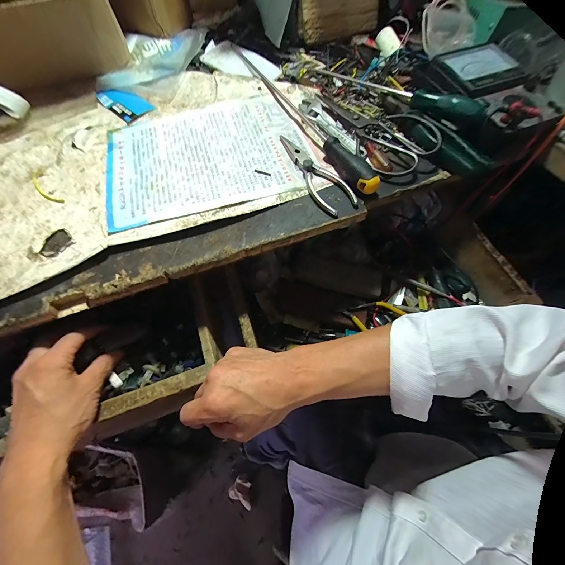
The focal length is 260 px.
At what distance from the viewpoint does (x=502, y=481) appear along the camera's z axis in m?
0.273

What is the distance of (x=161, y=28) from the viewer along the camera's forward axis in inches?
17.77

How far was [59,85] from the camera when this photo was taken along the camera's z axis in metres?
0.424

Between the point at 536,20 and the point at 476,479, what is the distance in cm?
64.2

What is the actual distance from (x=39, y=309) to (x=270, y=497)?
90.2 cm

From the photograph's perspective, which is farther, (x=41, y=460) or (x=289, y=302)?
(x=289, y=302)

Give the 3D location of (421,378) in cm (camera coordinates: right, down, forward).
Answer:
(13.3, 9.1, 24.7)

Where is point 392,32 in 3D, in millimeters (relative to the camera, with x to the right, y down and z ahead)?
(187, -424, 437)

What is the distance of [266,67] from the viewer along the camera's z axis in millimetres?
429

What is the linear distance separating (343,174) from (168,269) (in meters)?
0.245

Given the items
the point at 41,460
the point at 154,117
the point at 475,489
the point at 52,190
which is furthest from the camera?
the point at 154,117

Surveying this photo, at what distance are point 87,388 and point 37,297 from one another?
10.9 centimetres

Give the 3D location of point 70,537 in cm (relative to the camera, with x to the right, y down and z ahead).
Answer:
(-17.8, 21.4, 21.6)

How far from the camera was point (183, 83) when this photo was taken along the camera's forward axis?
426mm

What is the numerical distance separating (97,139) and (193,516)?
1.042 metres

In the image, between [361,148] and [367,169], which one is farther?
[361,148]

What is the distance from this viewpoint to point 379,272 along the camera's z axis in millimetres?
470

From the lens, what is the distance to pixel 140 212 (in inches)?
12.25

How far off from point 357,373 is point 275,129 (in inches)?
13.92

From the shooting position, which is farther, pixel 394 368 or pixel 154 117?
pixel 154 117

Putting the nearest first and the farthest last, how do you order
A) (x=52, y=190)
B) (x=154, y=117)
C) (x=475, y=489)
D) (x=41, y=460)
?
(x=41, y=460)
(x=475, y=489)
(x=52, y=190)
(x=154, y=117)

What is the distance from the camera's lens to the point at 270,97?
0.409 metres

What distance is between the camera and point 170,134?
0.378 m
